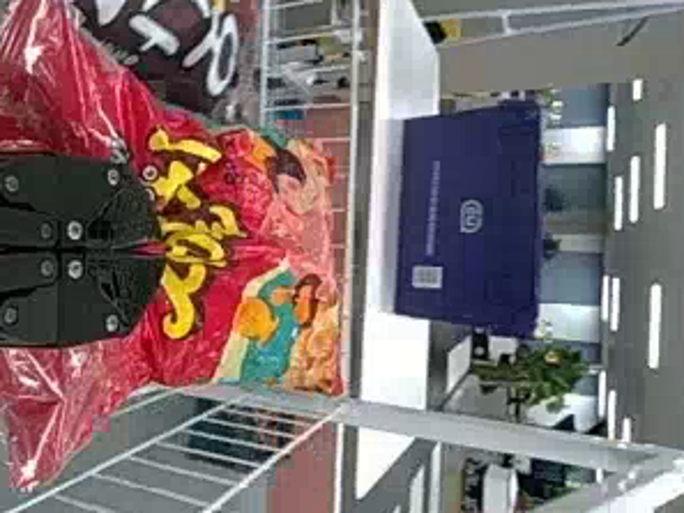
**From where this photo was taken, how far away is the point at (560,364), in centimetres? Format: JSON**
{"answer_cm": 775.1}

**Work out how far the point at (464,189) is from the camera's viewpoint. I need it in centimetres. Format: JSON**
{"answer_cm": 118.4}

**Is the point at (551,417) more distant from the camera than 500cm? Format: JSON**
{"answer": true}

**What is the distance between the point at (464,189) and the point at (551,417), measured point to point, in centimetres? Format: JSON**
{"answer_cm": 765.6}

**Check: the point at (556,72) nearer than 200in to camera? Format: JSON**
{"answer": true}

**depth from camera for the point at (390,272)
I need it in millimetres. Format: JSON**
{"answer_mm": 1207}

